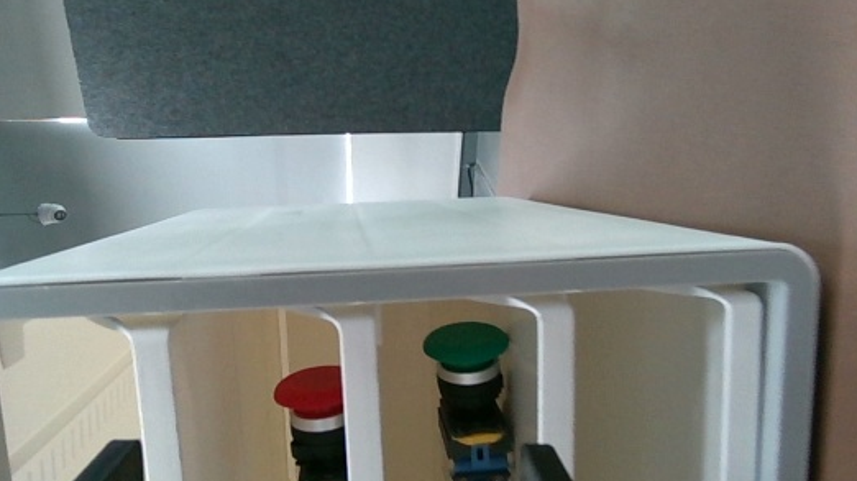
### Does the green cap located at (x=462, y=345) have to be shifted right or left in the frame to come in line with the gripper?
left

### Tell me: does a rightward step of the gripper take it toward the red cap located at (x=309, y=393)?
no

### If we drive the gripper forward 20 cm, do the fingertips stop short of the point where they'd be even with the red cap located at (x=309, y=393)?
no

